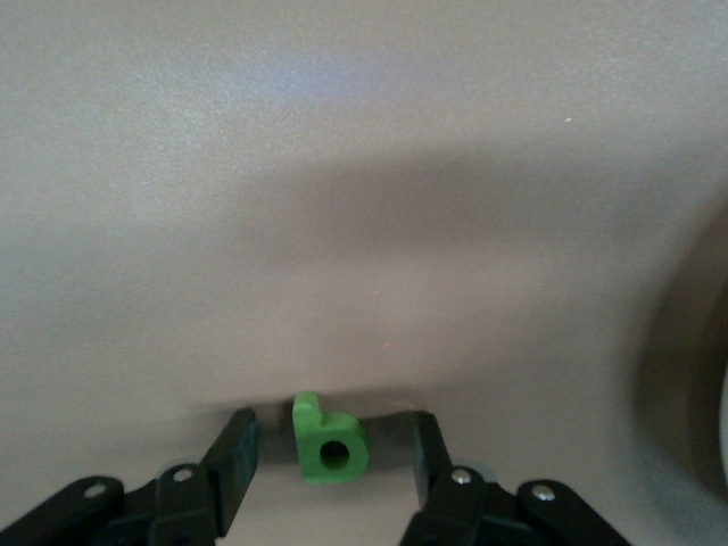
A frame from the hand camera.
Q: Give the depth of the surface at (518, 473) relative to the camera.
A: ~15.9 centimeters.
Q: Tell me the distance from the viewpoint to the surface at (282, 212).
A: ~13.7 centimeters.
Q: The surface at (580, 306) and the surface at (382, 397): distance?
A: ~7.2 centimeters.
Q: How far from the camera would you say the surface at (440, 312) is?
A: ~14.4 centimeters.
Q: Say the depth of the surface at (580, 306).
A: ~14.3 centimeters.
